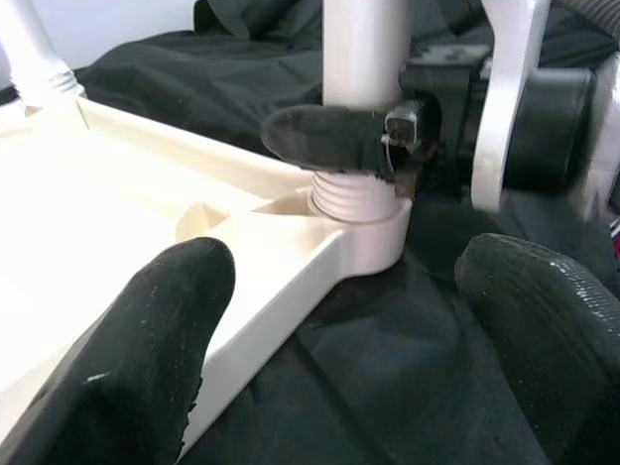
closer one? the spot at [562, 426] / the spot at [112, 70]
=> The spot at [562, 426].
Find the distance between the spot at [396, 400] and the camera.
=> 0.163 m.
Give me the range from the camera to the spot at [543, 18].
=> 0.134 m.
